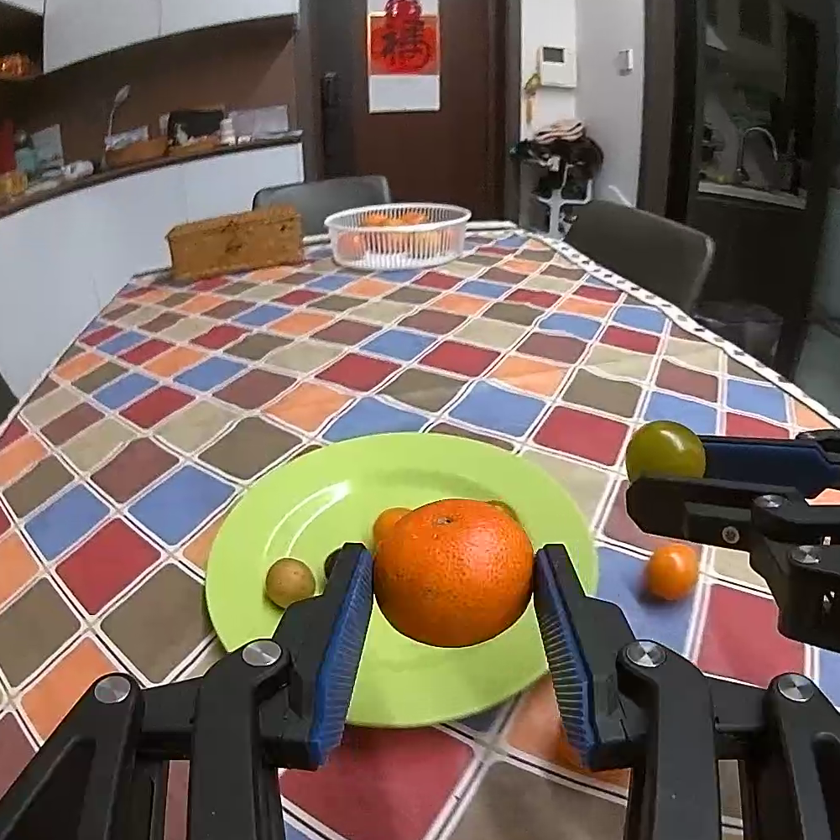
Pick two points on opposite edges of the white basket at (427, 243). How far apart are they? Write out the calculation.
Real size ≈ 23.0 cm
Edges: (330, 239), (464, 232)
Size in pixels = √((464 - 330)² + (239 - 232)²) = 134 px
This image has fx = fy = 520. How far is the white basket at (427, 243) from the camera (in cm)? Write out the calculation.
Distance from the camera = focal length · real size / size in pixels = 520 · 23.0 / 134 = 89.3 cm
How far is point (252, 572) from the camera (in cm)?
26.8
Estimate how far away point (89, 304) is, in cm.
154.7
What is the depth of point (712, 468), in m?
0.156
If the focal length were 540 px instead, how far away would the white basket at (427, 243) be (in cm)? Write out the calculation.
Distance from the camera = focal length · real size / size in pixels = 540 · 23.0 / 134 = 92.7 cm
